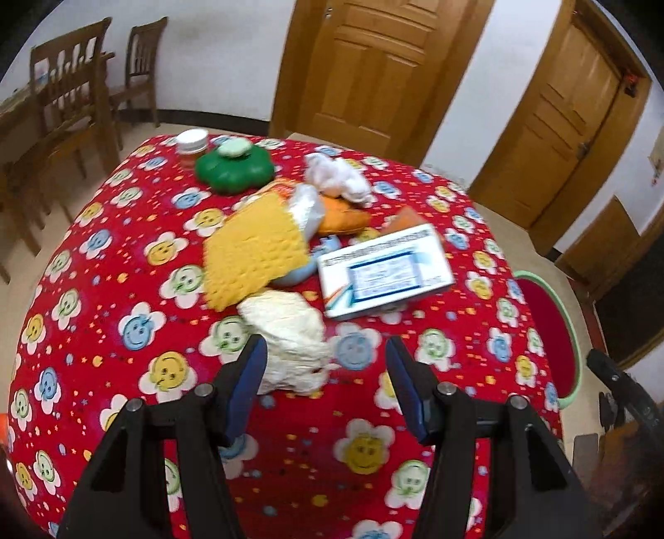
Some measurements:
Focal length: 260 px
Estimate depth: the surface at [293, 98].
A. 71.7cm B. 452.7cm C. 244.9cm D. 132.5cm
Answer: D.
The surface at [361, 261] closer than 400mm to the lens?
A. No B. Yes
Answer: B.
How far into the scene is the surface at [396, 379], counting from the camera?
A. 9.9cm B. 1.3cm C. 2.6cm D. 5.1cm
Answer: A.
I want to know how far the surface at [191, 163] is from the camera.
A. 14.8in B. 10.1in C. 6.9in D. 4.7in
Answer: B.
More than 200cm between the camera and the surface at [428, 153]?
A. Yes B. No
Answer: B.
